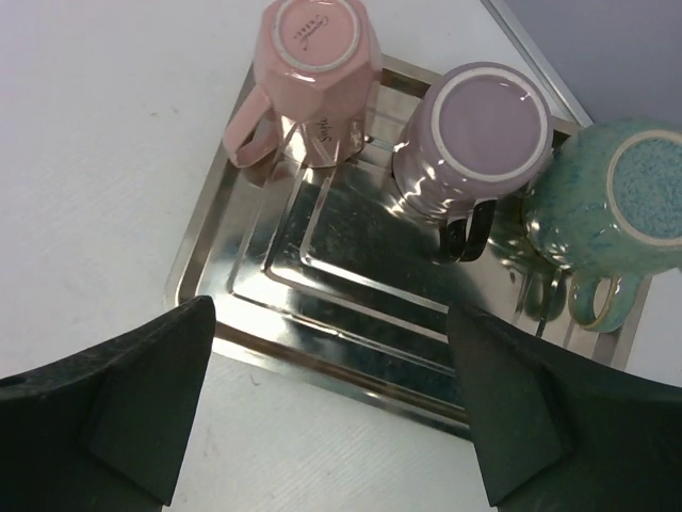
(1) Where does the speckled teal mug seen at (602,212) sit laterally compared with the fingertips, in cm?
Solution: 16.1 cm to the right, roughly.
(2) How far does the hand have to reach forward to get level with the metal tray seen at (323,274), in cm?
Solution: Something like 11.8 cm.
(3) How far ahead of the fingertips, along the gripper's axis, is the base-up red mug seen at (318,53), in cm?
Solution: About 14.5 cm, forward only.
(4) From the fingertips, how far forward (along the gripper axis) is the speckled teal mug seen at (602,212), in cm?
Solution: 9.8 cm or so.
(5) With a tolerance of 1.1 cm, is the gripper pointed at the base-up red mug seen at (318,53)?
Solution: No
